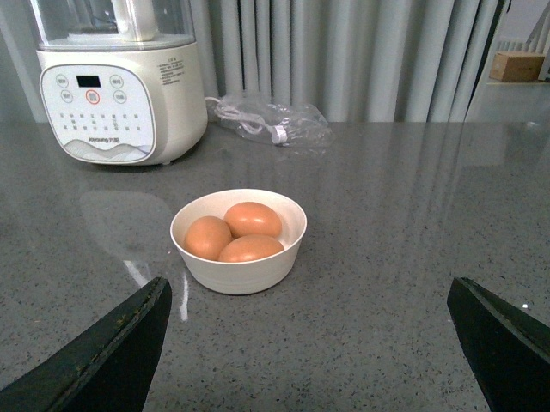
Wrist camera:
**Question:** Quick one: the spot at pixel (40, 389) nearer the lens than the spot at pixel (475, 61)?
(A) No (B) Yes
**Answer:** (B)

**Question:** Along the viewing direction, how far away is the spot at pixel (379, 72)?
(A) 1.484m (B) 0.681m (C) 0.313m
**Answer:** (B)

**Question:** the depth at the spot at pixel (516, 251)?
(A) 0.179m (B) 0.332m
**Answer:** (B)

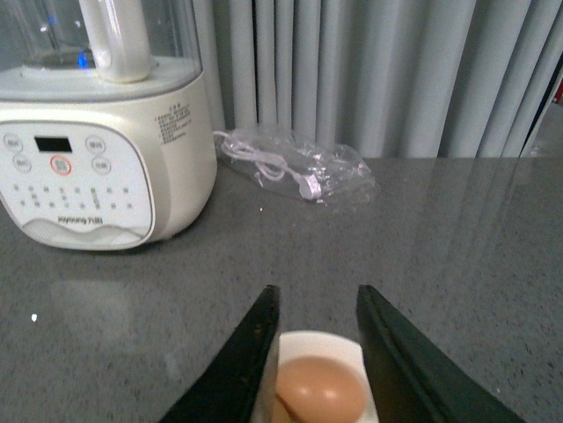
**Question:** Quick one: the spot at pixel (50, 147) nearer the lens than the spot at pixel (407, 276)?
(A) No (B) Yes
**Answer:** (B)

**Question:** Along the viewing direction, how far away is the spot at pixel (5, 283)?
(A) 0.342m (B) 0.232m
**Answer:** (A)

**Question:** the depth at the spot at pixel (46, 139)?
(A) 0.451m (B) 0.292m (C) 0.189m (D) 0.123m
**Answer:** (B)

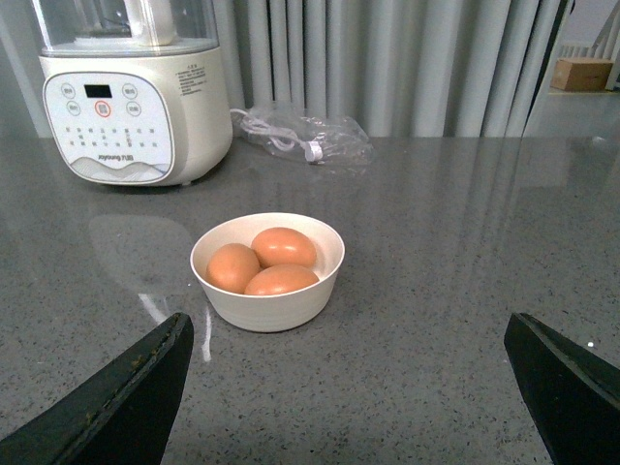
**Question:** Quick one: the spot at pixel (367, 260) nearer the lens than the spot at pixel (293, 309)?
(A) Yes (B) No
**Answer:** (B)

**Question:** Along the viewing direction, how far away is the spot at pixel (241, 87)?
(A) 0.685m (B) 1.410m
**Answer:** (A)

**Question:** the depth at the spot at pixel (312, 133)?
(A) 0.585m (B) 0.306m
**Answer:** (A)

